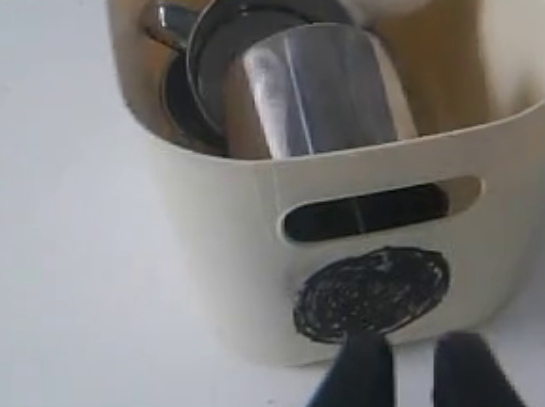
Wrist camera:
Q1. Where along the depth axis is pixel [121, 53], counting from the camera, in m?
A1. The depth is 0.380 m.

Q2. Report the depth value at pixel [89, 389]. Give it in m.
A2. 0.440 m.

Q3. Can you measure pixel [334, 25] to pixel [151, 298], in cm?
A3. 16.7 cm

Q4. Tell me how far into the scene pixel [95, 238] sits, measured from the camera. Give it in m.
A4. Looks like 0.508 m.

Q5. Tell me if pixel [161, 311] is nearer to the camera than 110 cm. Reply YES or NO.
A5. YES.

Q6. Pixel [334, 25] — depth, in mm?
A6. Its depth is about 404 mm.

